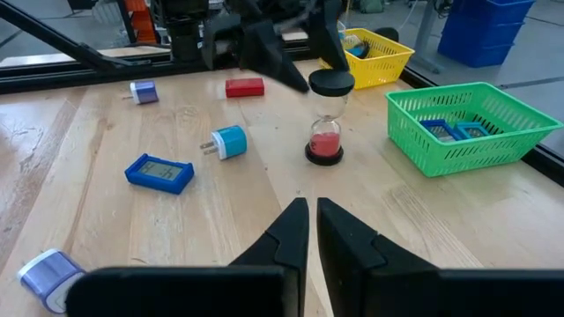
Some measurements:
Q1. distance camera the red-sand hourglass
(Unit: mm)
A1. 281 mm.

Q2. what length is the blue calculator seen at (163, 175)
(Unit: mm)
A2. 65 mm.

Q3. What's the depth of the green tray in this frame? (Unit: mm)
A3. 368 mm.

